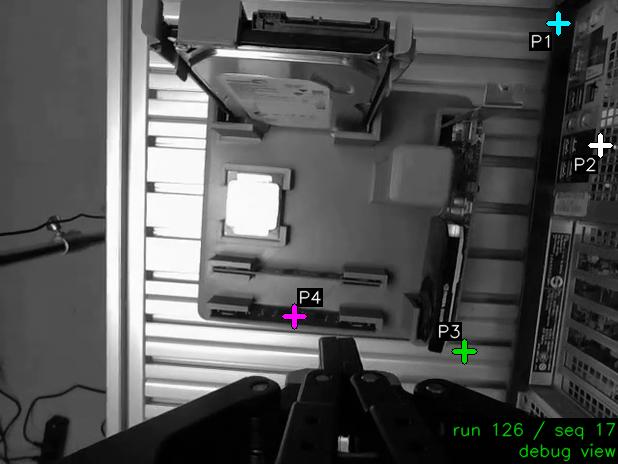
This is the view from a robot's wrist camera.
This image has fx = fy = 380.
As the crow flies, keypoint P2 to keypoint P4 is 26 centimetres.
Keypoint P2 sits 25 centimetres from the camera.
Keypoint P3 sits 34 centimetres from the camera.
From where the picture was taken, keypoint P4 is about 32 centimetres away.
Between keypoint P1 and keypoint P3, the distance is 28 centimetres.
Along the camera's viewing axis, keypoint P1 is 29 centimetres out.
